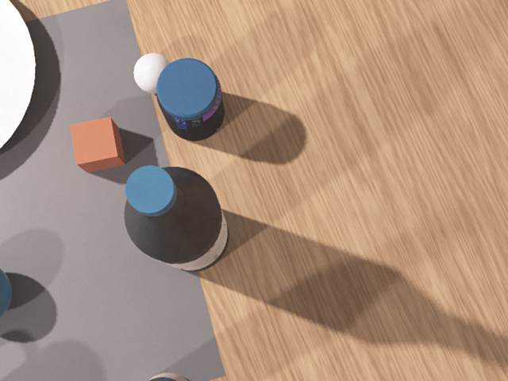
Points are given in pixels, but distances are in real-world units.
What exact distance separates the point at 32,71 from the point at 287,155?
28.9 centimetres

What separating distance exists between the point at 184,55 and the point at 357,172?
233 millimetres

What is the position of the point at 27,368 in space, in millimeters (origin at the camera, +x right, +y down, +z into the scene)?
(-234, 184, 687)

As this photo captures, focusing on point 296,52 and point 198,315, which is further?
point 296,52

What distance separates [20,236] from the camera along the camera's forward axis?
709mm

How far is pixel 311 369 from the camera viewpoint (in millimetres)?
687

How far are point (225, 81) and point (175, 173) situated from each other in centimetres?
25.6

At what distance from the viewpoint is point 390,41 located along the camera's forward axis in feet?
2.447

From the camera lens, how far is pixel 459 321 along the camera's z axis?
0.695m

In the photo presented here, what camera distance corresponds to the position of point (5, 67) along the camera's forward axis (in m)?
0.732

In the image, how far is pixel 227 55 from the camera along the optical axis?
74.3 cm

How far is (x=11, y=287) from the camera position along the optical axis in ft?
2.225

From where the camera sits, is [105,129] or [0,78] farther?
[0,78]

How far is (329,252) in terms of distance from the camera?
707mm

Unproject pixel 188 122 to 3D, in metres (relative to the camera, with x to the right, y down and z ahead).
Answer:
(-0.064, -0.067, 0.652)

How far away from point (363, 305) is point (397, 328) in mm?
42
